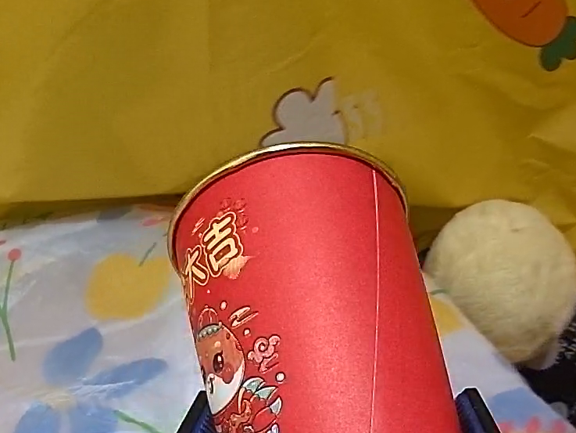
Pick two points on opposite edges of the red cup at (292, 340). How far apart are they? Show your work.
Physical size ≈ 5.3 cm
Opposite edges: (200, 364), (429, 306)
Size in pixels = √((429 − 200)² + (364 − 306)²) = 236 px
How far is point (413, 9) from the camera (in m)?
0.344
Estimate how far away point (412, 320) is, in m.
0.101
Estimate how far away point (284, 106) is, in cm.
27.9
